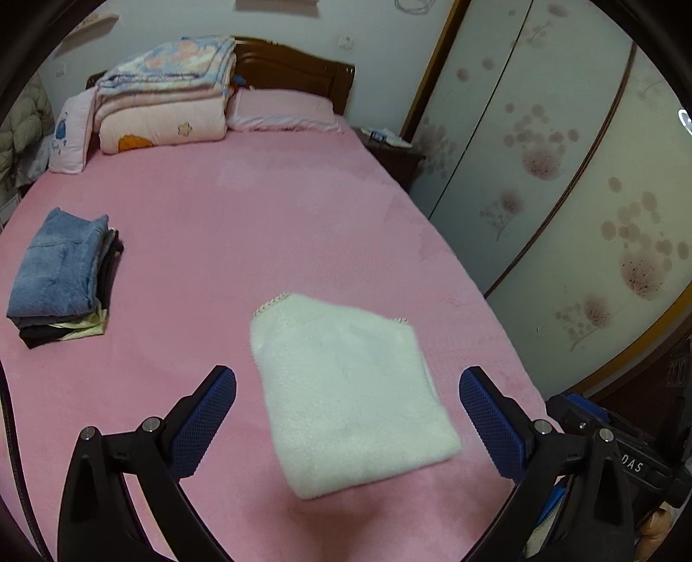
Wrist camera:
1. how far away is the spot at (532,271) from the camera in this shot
105.7 cm
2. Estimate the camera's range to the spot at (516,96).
91.5 cm
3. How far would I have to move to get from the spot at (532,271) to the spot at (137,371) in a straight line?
147.3 cm
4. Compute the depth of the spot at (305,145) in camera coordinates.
107.0 cm
